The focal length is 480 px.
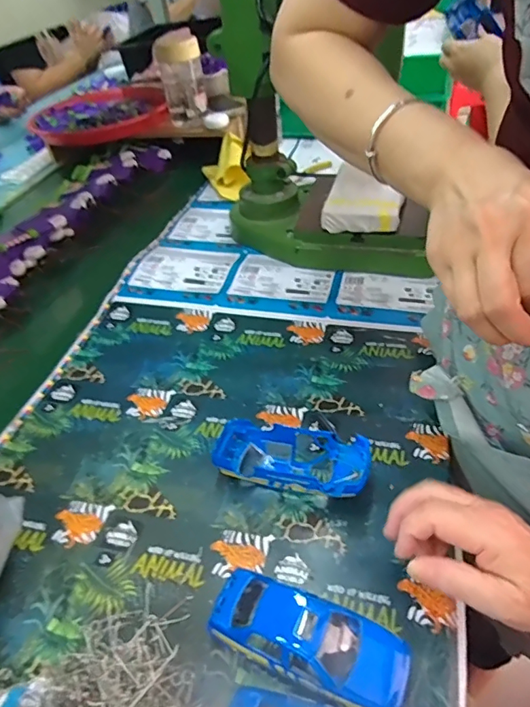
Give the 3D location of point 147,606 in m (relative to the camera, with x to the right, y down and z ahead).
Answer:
(-0.088, 0.189, 0.363)

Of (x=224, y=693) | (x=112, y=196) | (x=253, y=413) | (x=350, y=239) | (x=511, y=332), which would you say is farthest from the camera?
(x=112, y=196)

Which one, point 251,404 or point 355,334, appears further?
point 355,334

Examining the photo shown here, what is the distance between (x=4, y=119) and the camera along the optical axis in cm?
139.4

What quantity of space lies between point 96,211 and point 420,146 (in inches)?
26.74

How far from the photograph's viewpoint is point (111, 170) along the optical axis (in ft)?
3.104

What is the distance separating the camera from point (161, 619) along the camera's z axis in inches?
13.94

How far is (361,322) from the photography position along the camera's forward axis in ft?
1.922

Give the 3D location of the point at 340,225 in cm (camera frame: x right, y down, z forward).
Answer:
(10.1, -17.0, 64.5)

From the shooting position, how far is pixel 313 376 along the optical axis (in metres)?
0.526

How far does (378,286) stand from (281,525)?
36.0 cm

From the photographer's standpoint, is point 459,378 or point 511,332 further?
point 459,378

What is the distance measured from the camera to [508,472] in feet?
1.232

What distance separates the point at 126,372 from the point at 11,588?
0.244 m

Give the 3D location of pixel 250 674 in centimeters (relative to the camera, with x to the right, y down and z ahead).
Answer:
(-1.0, 21.5, 32.6)

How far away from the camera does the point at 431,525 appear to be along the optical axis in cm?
31.0

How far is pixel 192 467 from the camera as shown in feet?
1.496

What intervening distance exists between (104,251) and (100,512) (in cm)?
52.1

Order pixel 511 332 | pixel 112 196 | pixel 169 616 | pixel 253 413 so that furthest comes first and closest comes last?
1. pixel 112 196
2. pixel 253 413
3. pixel 169 616
4. pixel 511 332

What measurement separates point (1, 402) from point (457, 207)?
0.528m

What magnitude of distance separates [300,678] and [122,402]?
0.321 metres

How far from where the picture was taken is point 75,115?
1109mm

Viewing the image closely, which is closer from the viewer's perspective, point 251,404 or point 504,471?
point 504,471
